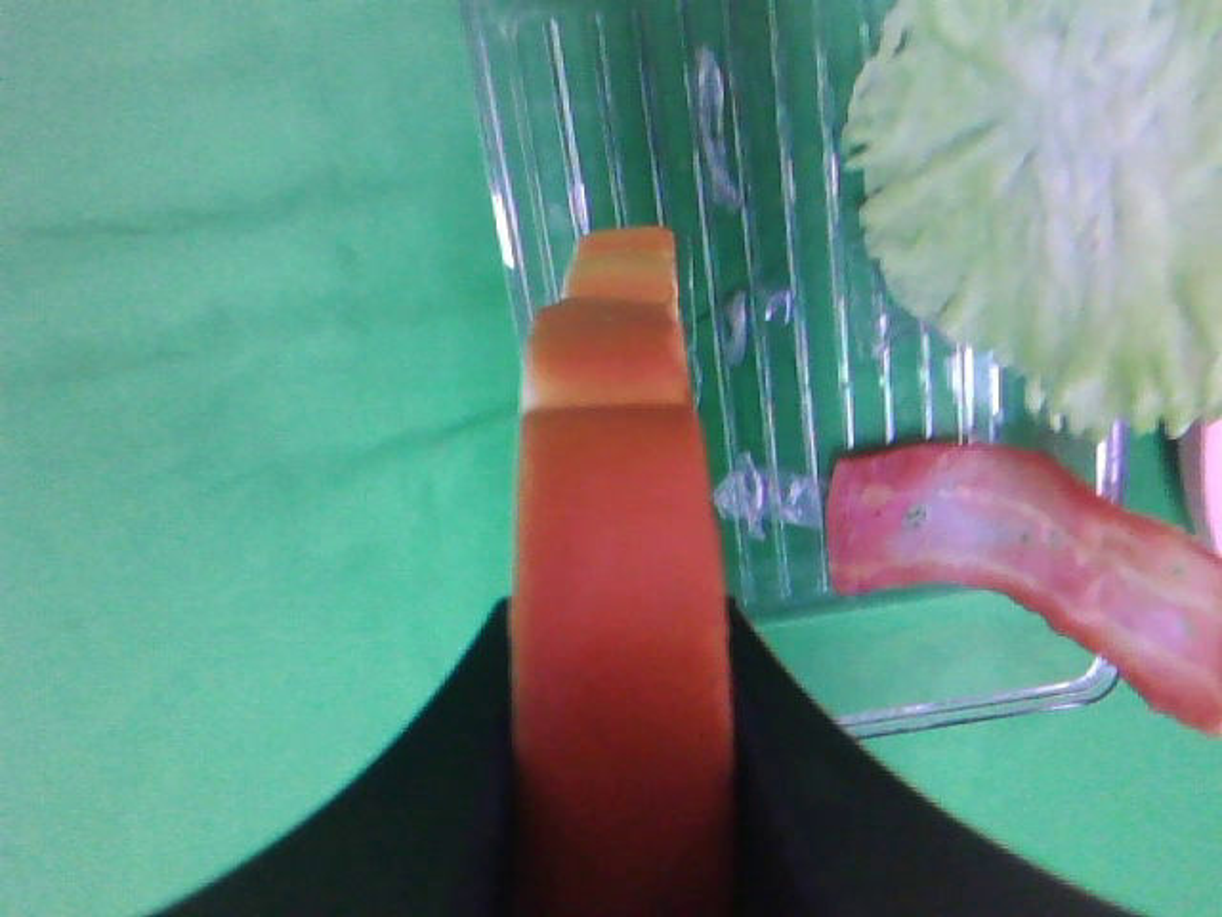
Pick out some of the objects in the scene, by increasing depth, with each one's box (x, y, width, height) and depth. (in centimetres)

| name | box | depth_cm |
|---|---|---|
| pale green lettuce | [844, 0, 378, 434] | 21.6 |
| clear plastic tray | [464, 0, 661, 736] | 24.1 |

